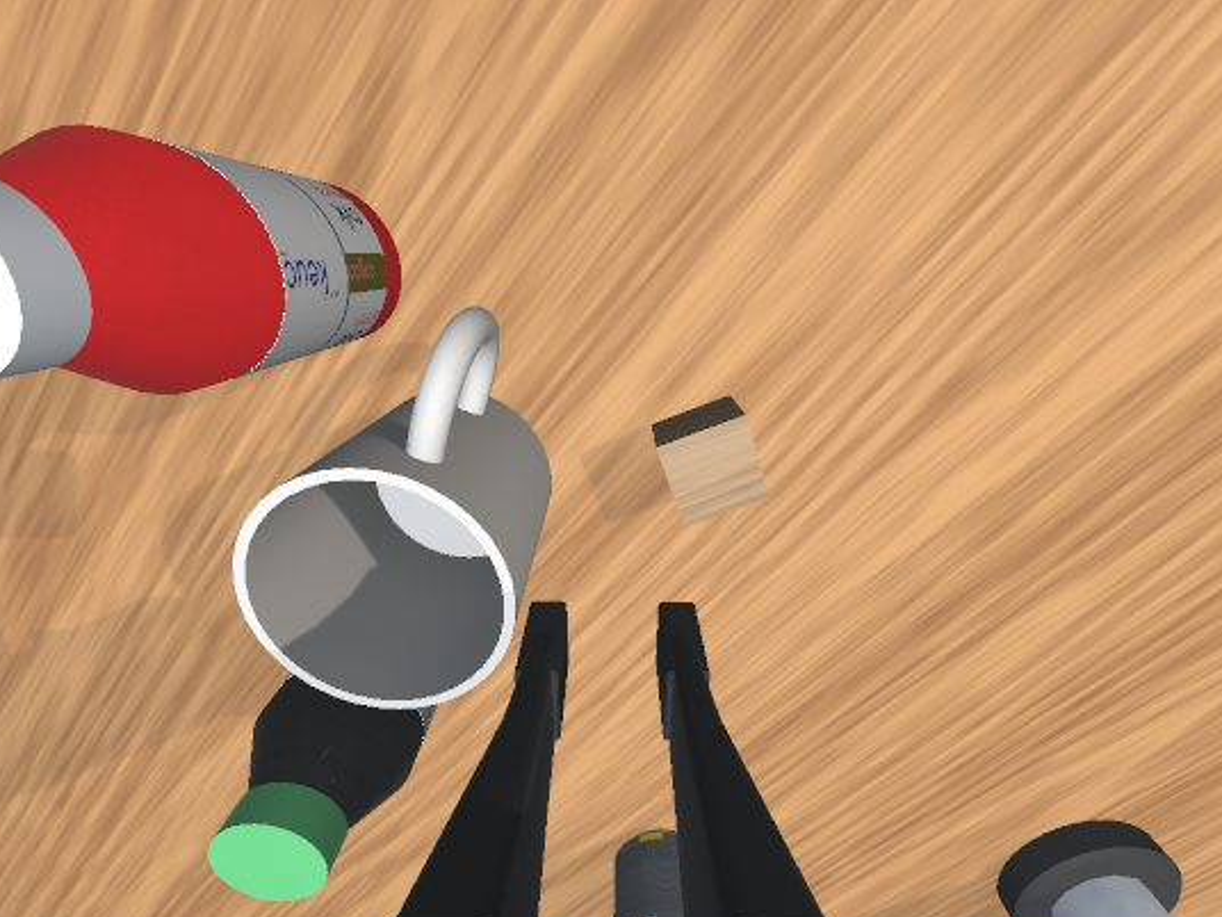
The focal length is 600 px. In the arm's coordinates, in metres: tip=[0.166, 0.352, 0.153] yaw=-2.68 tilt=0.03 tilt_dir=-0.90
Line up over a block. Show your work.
Block: at (710, 459)
Going straight down, the gripper lands at: (614, 481)
Error right in the picture ≈ 0.033 m
Error up in the picture ≈ 0.019 m
Picture right, in the arm's axes = (cos(yaw), sin(yaw)) = (cos(-2.68), sin(-2.68)) = (-0.895, -0.445)
Picture up, in the arm's axes = (-sin(yaw), cos(yaw)) = (0.445, -0.895)
Move = error right · picture right + error up · picture up = 0.033 · (-0.895, -0.445) + 0.019 · (0.445, -0.895) = (-0.021, -0.032) m
Target = tip + move = (0.166, 0.352) + (-0.021, -0.032) = (0.145, 0.320) m
Length of the move = √((-0.021)² + (-0.032)²) = 0.038 m
Lined up before moving (within 0.02 m)? 0.038 ≥ 0.02, so no
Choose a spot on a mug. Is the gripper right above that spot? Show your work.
Mug: at (395, 557)
Going straight down, the gripper lands at: (614, 481)
Error right in the picture ≈ -0.086 m
Error up in the picture ≈ -0.024 m
Picture right, in the arm's axes = (cos(yaw), sin(yaw)) = (cos(-2.68), sin(-2.68)) = (-0.895, -0.445)
Picture up, in the arm's axes = (-sin(yaw), cos(yaw)) = (0.445, -0.895)
Move = error right · picture right + error up · picture up = -0.086 · (-0.895, -0.445) + (-0.024) · (0.445, -0.895) = (0.066, 0.060) m
Target = tip + move = (0.166, 0.352) + (0.066, 0.060) = (0.232, 0.412) m
Length of the move = √(0.066² + 0.060²) = 0.089 m
Lined up (within 0.02 m)? 0.089 ≥ 0.02, so no
